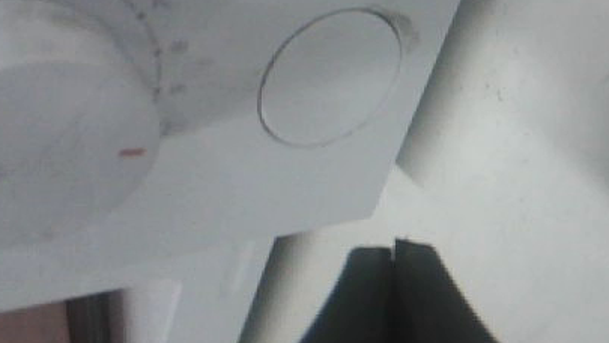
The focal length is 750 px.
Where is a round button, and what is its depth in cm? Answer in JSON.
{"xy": [331, 75], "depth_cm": 16.3}
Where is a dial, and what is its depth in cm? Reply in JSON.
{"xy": [20, 137], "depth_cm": 11.2}
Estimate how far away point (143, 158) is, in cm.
12.8
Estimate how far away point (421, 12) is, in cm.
16.8
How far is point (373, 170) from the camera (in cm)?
19.3
